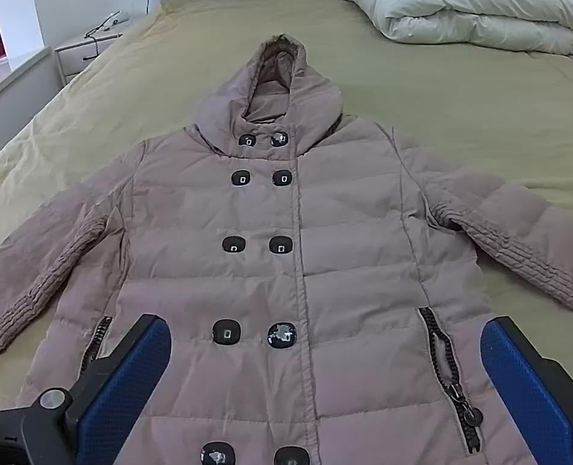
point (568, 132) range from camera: 55.5 centimetres
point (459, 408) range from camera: 25.2 centimetres
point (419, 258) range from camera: 36.4 centimetres
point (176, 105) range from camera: 68.8 centimetres
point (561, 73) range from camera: 77.4 centimetres
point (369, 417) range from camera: 25.5 centimetres
